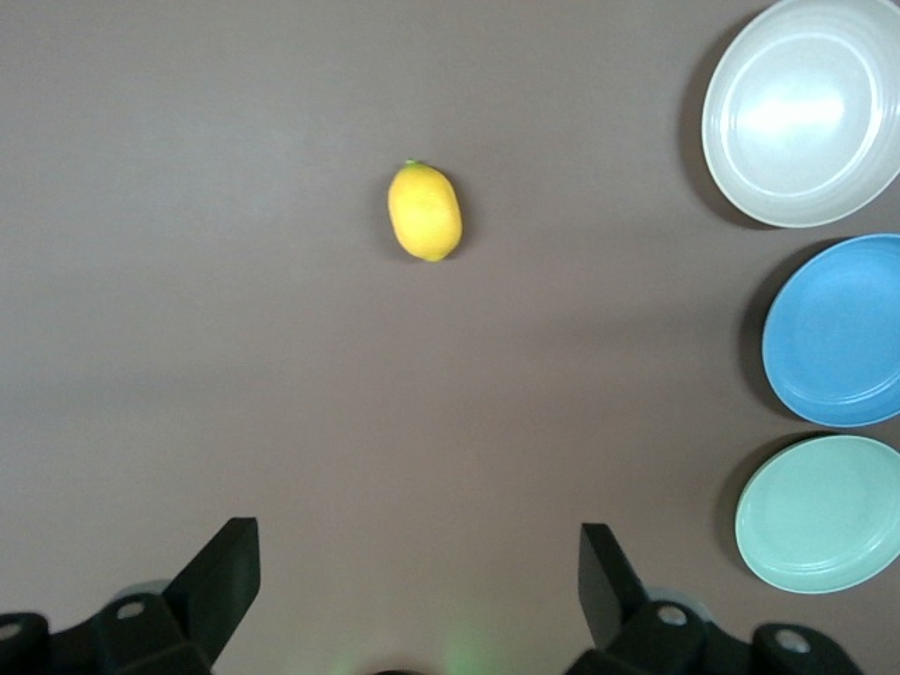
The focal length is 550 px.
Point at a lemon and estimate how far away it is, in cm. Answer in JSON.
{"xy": [423, 204], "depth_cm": 47.2}
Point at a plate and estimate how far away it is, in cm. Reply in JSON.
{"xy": [817, 523], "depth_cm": 61.1}
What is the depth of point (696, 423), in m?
0.590
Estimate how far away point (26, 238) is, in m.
0.538
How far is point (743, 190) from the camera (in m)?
0.511
